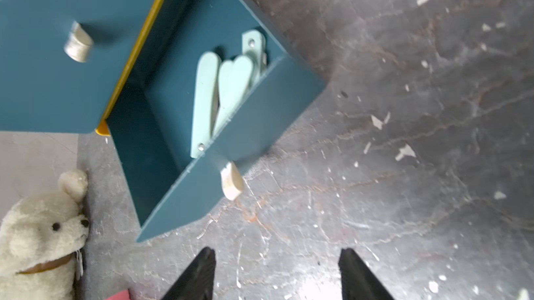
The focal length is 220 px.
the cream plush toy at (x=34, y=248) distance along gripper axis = 154 mm.
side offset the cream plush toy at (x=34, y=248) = Left 365 mm.
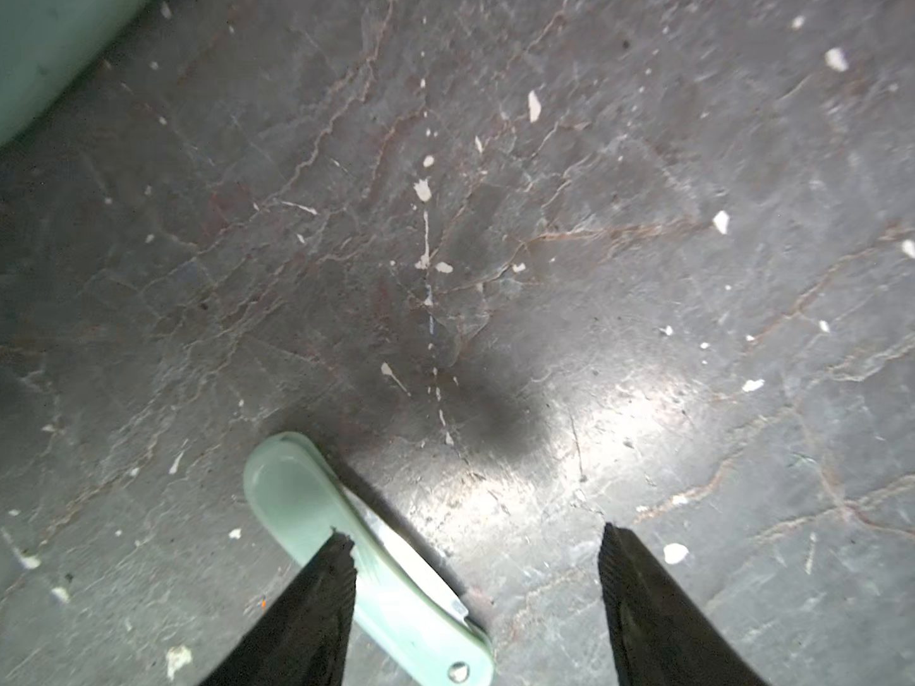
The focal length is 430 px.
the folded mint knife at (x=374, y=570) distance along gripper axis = 16 mm.
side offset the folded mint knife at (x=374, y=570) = Left 30 mm.
